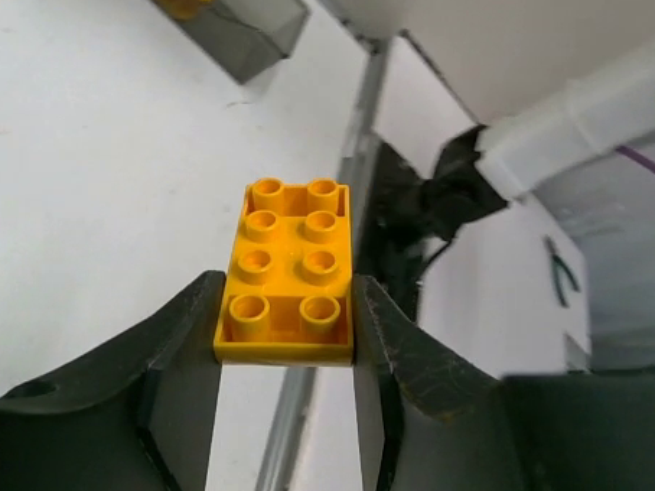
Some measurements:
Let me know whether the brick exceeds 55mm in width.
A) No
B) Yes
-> A) No
